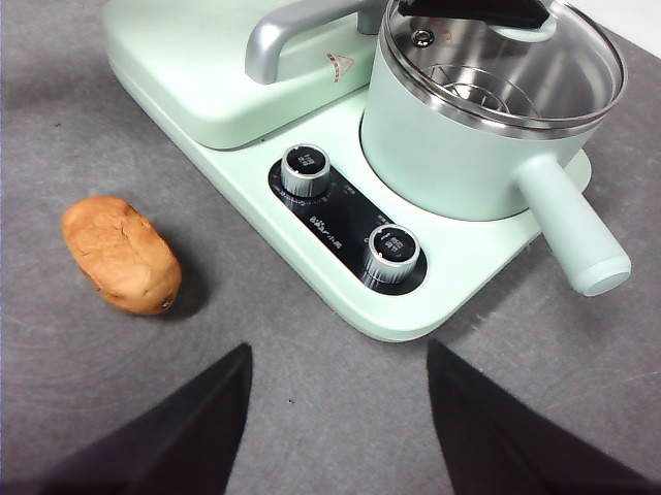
300 millimeters — is the point at column 604, row 130 closer than that to the camera?
=> no
Are the camera and the point at column 629, row 252 more than 970 millimeters apart?
=> no
Find the distance between the point at column 535, row 147 and the camera.
=> roughly 272 millimeters
closer one? the point at column 49, row 275 / the point at column 56, row 130
=> the point at column 49, row 275
Camera-to-point at column 238, row 166 range?
=> roughly 330 millimeters
What depth would a depth sensor at the camera report for the point at column 22, row 169?
=> roughly 373 millimeters
How much distance lies between the point at column 629, row 252 and the point at column 604, row 130, point to point?
=> roughly 161 millimeters
Estimate the real-world distance between the point at column 49, row 275 and the point at column 56, row 130.
=> roughly 146 millimeters
